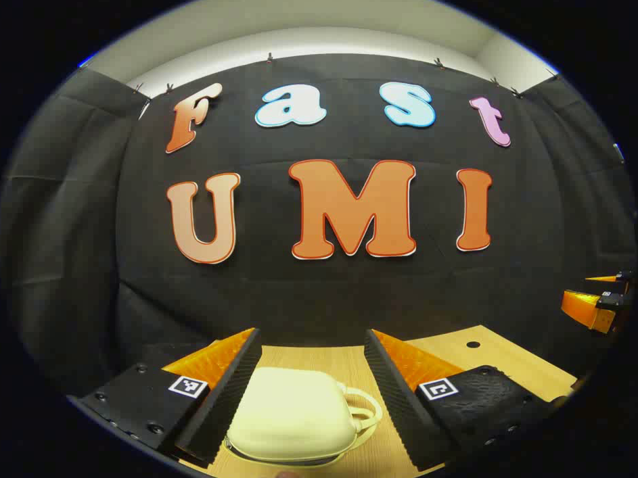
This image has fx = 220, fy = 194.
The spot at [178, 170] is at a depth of 65.2 cm.
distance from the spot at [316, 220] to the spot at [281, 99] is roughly 51.7 cm
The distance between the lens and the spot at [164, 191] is 66.0 cm.
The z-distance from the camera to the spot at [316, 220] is 64.0 cm.
